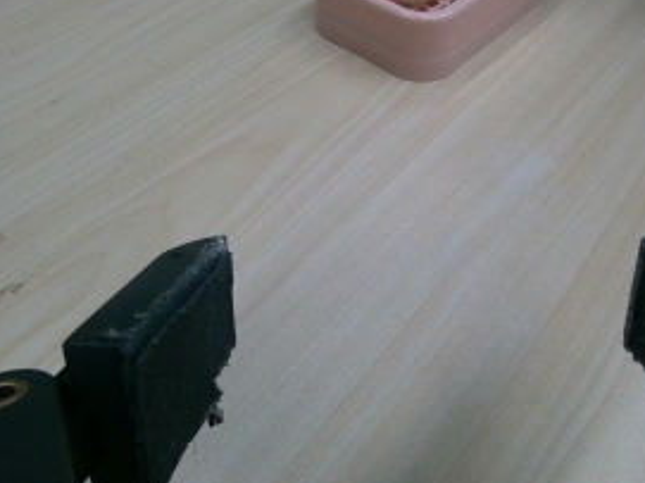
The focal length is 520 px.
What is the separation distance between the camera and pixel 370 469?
6.11 inches

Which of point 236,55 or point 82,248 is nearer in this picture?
point 82,248

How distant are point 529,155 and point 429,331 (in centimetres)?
9.9

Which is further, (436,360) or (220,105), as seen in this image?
(220,105)

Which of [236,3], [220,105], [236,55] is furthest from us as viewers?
[236,3]

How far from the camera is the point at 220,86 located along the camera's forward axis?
10.28 inches

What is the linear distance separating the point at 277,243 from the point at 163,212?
0.050m

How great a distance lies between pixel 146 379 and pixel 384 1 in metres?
0.216

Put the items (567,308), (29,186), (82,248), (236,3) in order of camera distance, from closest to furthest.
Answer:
(567,308) < (82,248) < (29,186) < (236,3)

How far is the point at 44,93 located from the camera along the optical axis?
265 mm

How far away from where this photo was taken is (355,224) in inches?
8.16

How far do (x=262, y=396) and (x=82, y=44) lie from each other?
223 millimetres

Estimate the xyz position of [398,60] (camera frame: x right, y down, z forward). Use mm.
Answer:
(38, -89, 249)

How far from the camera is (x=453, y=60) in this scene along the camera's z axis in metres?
0.251

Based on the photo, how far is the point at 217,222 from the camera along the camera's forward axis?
213 mm

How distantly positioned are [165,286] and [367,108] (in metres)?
0.185

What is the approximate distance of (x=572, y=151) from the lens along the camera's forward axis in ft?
0.724

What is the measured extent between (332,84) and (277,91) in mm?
27

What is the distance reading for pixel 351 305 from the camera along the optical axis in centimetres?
18.7

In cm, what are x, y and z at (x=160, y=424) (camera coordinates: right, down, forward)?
(-2.2, 2.6, 7.6)

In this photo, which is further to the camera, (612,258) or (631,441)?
(612,258)

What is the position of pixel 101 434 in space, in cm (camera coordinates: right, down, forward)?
(-2.9, 2.6, 7.3)

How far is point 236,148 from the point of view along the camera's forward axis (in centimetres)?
23.5
